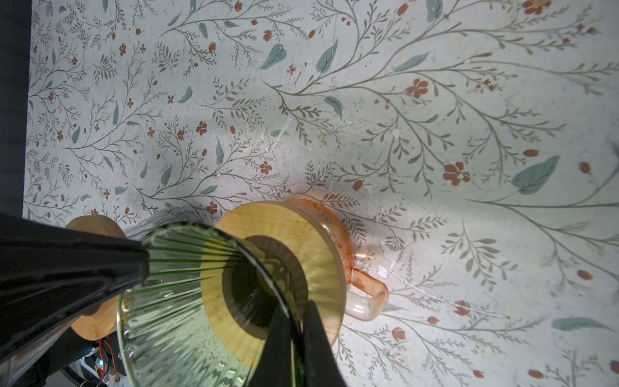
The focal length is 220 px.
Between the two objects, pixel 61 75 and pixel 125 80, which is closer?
pixel 125 80

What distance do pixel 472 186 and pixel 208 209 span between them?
0.902 feet

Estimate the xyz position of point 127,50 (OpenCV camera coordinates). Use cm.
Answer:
(-25.6, -19.5, 32.5)

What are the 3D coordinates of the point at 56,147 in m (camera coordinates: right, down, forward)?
(-0.448, -0.072, 0.400)

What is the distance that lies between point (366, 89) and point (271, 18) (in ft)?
0.437

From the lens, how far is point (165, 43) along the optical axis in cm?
29.7

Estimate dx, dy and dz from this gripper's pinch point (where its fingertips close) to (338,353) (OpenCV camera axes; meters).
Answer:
(0.042, 0.105, 0.123)

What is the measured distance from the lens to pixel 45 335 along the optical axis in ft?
0.276

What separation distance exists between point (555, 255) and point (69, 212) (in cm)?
64.0

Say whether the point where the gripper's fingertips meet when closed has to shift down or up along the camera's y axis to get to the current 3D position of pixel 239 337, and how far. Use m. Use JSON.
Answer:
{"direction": "down", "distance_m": 0.028}

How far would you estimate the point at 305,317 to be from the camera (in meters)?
0.081

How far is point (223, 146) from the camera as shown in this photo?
0.265 m

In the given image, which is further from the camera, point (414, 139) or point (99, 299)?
point (414, 139)

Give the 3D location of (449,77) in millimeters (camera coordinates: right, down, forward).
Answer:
(126, -87, 181)

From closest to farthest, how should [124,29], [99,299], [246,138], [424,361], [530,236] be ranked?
[99,299] → [530,236] → [424,361] → [246,138] → [124,29]

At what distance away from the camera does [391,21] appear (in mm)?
196

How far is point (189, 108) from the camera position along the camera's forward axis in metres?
0.283

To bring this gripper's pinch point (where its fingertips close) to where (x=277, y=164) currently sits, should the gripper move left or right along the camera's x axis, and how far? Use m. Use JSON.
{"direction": "left", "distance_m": 0.023}

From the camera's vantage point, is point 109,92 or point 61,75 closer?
point 109,92

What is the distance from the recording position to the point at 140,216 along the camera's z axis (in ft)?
1.053

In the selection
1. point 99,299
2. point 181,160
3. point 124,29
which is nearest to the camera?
point 99,299

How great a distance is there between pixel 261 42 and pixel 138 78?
0.207m

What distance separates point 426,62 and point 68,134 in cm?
55.6

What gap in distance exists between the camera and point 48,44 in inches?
15.94

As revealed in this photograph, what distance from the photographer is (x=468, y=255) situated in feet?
0.584

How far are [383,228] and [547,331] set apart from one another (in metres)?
0.131

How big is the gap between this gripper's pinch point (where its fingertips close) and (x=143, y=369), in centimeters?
8.0
